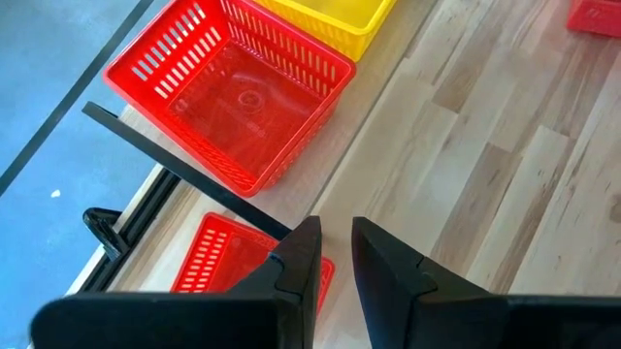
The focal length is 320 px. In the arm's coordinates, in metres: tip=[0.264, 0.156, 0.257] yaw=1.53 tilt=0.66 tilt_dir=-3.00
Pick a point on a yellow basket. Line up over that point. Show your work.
Yellow basket: pixel (342, 25)
Spot straight below the gripper: (355, 261)
Offset right in the picture ≈ 0.000 m
Offset up in the picture ≈ 0.154 m
Picture right, in the arm's axes = (cos(yaw), sin(yaw)) = (cos(1.53), sin(1.53)) = (0.041, 0.999)
Picture up, in the arm's axes = (-sin(yaw), cos(yaw)) = (-0.999, 0.041)
Move = offset right × picture right + offset up × picture up = 0.000 × (0.041, 0.999) + 0.154 × (-0.999, 0.041) = (-0.154, 0.006) m
New position = tip + move = (0.264, 0.156) + (-0.154, 0.006) = (0.110, 0.162) m
Length of the move = √((-0.154)² + 0.006²) = 0.154 m
Lined up before moving (within 0.02 m)? 0.154 ≥ 0.02, so no
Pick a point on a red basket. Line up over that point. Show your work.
Red basket: pixel (234, 81)
Spot straight below the gripper: (355, 261)
Offset right in the picture ≈ -0.099 m
Offset up in the picture ≈ 0.149 m
Picture right, in the arm's axes = (cos(yaw), sin(yaw)) = (cos(1.53), sin(1.53)) = (0.041, 0.999)
Picture up, in the arm's axes = (-sin(yaw), cos(yaw)) = (-0.999, 0.041)
Move = offset right × picture right + offset up × picture up = -0.099 × (0.041, 0.999) + 0.149 × (-0.999, 0.041) = (-0.153, -0.093) m
New position = tip + move = (0.264, 0.156) + (-0.153, -0.093) = (0.111, 0.063) m
Length of the move = √((-0.153)² + (-0.093)²) = 0.179 m
Lined up before moving (within 0.02 m)? 0.179 ≥ 0.02, so no
